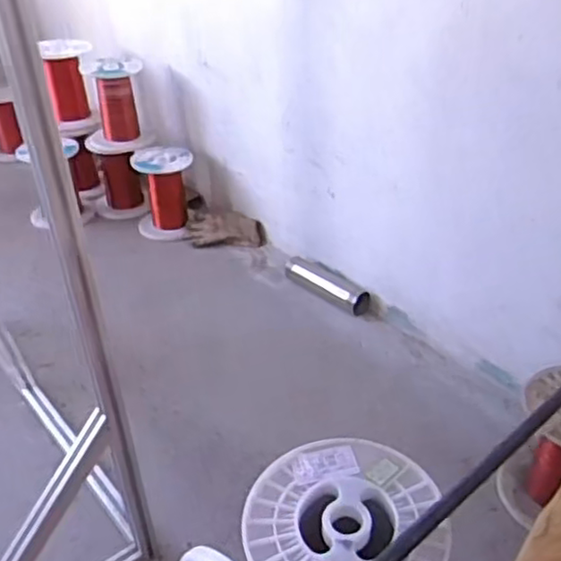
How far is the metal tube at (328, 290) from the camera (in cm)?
168.7
